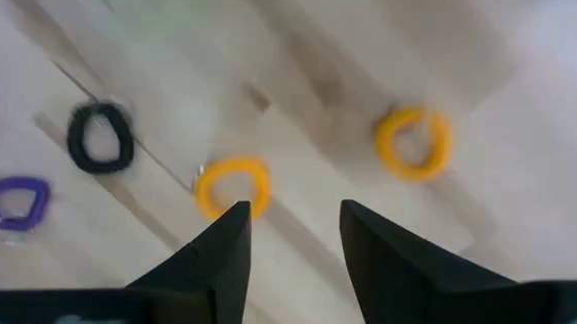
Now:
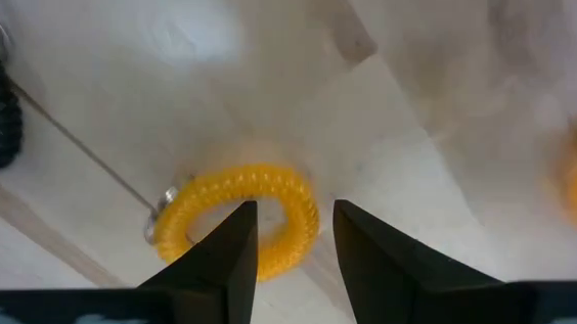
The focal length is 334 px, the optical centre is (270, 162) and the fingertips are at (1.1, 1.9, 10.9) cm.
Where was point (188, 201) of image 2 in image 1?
[209, 174]
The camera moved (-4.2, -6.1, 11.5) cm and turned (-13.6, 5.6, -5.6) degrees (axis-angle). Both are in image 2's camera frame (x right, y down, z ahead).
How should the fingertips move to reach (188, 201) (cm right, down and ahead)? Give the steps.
Same point in image 1: (209, 174)
Lens distortion: small
With the camera's turn undone = (209, 174) rotated by (13.6, -5.6, 5.6) degrees = (176, 85)
Shift in y = 85 - 201 = -116 px
Pixels from centre = 85 - 162 = -77 px
Depth = (focal length × move down - pixels from centre × move ahead) / shift = (334 × (-6.1) - (-77) × 11.5) / (-116) = (-2037.4 - (-885.5)) / (-116) = -1151.9 / (-116) = 9.9 cm
Right of the camera = (x - centre x) × depth / focal length = (188 - 270) × 9.9 / 334 = -2.4 cm
Down from the camera = (y - centre y) × depth / focal length = (201 - 162) × 9.9 / 334 = 1.2 cm
From the fingertips = (right, down, depth) - fingertips = (-2.4, 1.2, 9.9) - (1.1, 1.9, 10.9) = (-3.5, -0.7, -1.0) cm
Between the fingers? maybe
